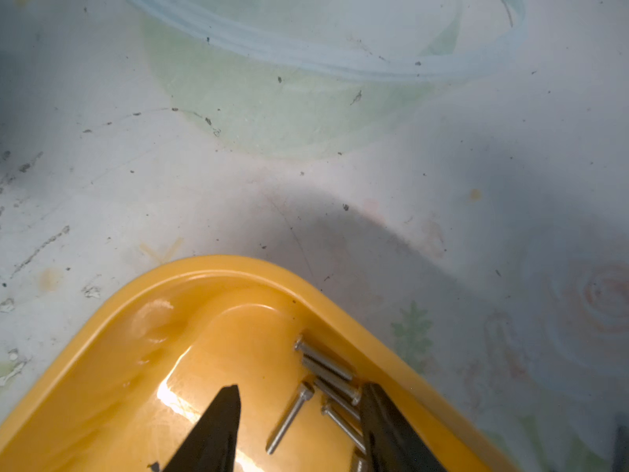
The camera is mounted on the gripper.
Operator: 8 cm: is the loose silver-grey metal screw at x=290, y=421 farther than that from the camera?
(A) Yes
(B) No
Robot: A
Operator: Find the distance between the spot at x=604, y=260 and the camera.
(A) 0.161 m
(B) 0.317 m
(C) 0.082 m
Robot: A
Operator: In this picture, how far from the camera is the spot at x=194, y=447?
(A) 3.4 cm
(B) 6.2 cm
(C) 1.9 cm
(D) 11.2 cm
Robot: B
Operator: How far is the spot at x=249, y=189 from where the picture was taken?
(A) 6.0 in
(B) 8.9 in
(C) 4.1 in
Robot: A
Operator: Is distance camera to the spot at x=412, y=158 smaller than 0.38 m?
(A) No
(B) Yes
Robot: B
